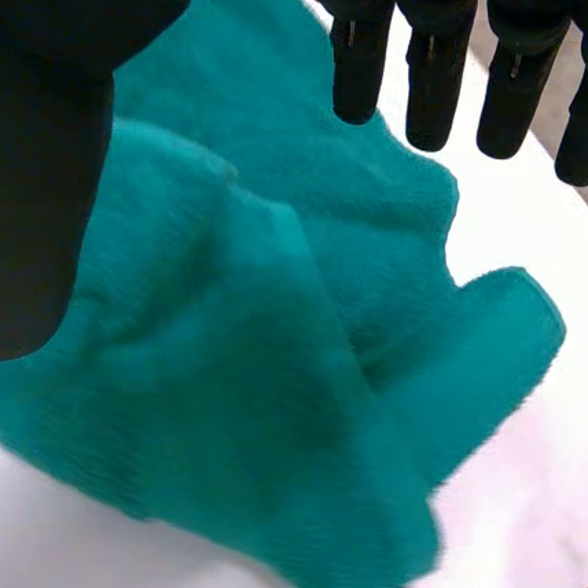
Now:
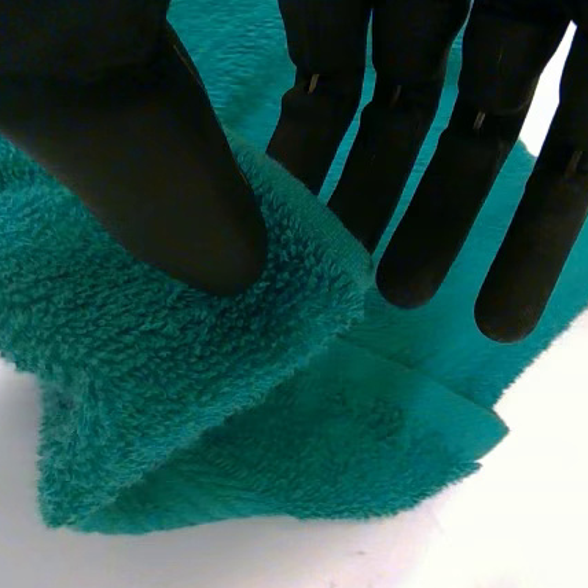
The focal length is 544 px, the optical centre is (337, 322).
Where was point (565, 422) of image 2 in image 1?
[477, 560]
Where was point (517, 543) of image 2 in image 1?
out of view
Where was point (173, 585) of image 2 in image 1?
out of view
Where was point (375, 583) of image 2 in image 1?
out of view
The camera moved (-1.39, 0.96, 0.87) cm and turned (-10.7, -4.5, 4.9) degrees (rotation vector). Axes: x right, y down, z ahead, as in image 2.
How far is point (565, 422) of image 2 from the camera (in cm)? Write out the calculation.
Same point in image 1: (477, 560)
Lens distortion: small
Corrected for the turn = (477, 560) rotated by (10.7, 4.5, -4.9) degrees = (529, 437)
Shift in x = 529 - 565 = -36 px
Pixels from centre = 529 - 337 = 192 px
Depth = (focal length * move right - pixels from centre * move ahead) / shift = (544 * (-1.39) - 192 * 0.87) / (-36) = (-756.16 - 167.04) / (-36) = -923.2 / (-36) = 25.6 cm
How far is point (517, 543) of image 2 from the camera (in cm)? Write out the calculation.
Same point in image 1: out of view, so can't triangulate
Depth ≈ 21.7 cm
